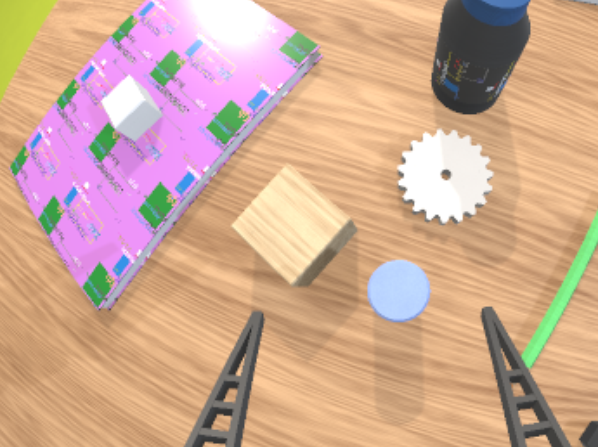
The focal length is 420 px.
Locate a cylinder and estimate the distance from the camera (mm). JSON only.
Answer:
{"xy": [399, 291], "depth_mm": 160}

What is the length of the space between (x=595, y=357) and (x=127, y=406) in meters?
0.284

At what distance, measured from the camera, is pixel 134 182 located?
0.248 m

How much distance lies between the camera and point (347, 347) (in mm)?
219

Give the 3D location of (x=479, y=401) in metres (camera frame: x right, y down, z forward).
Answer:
(0.093, 0.100, 0.199)

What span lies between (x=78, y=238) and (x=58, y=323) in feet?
0.220

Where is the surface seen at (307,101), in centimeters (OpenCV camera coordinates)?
(0.4, -7.3, 24.5)

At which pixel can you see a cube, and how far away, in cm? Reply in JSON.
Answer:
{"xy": [295, 227], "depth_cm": 19.2}

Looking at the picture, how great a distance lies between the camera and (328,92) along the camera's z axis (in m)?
0.243

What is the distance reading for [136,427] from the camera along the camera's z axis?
0.238m

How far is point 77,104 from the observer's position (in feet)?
0.888

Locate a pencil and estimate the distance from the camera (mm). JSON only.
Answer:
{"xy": [569, 281], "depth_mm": 189}

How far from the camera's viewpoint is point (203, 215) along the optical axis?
248 millimetres

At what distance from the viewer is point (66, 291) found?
0.263 m

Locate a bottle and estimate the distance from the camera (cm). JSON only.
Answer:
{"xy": [482, 35], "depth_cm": 15.2}

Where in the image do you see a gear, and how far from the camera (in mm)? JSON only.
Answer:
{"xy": [451, 165], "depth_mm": 210}

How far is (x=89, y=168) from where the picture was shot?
258mm
